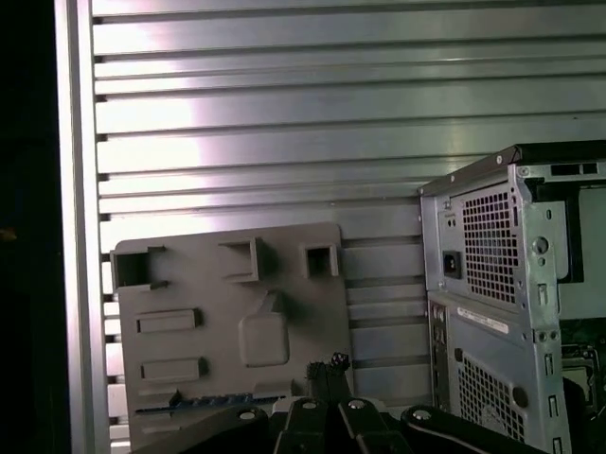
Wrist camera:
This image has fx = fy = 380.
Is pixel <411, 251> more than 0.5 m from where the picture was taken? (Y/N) N
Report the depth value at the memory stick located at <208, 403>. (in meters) ~0.344 m
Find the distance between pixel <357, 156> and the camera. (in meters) ~0.374 m
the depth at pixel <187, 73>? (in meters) ~0.374 m
